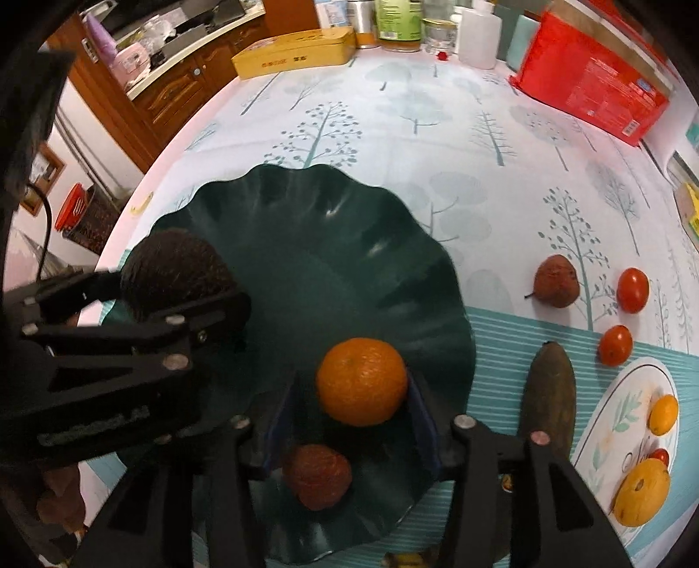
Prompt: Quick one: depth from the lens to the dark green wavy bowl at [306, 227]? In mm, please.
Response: Approx. 156 mm

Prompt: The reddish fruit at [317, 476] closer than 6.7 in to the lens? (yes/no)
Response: Yes

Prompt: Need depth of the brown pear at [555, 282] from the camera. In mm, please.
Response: Approx. 117 mm

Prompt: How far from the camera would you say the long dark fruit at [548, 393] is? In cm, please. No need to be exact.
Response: Approx. 10 cm

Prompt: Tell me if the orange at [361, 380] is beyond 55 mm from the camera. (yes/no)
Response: Yes

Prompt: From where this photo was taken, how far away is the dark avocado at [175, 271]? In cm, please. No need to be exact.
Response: Approx. 10 cm

